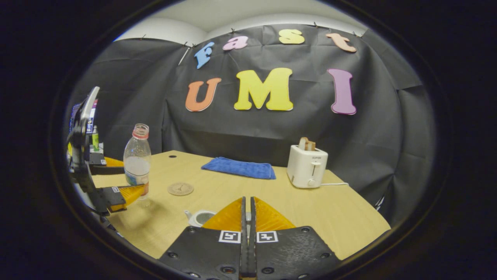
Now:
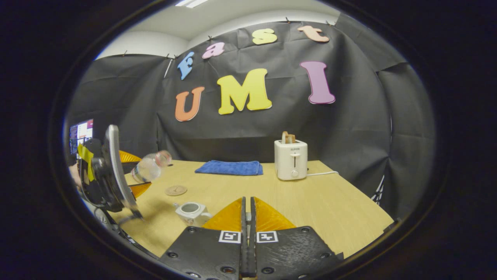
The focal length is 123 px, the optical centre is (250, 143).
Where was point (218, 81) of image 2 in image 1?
[237, 75]
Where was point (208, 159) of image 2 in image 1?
[216, 155]
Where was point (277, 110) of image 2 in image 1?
[297, 114]
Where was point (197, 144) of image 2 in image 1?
[205, 137]
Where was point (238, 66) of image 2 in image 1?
[261, 62]
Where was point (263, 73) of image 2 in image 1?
[288, 73]
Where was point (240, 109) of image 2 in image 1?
[258, 106]
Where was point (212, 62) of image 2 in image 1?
[233, 55]
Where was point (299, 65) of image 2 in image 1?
[325, 71]
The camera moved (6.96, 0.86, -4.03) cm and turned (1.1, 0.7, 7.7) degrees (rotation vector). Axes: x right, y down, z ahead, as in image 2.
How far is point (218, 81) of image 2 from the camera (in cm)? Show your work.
In image 1: (237, 75)
Lens distortion: too large to triangulate
Estimated depth ~ 77.2 cm
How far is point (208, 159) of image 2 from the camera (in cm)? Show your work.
In image 1: (216, 155)
Lens distortion: small
With the camera's turn undone = (216, 155) rotated by (-1.1, -0.7, -7.7) degrees = (216, 162)
Disparity in x = 216 - 208 = 8 px, too small to triangulate
Estimated depth ~ 83.4 cm
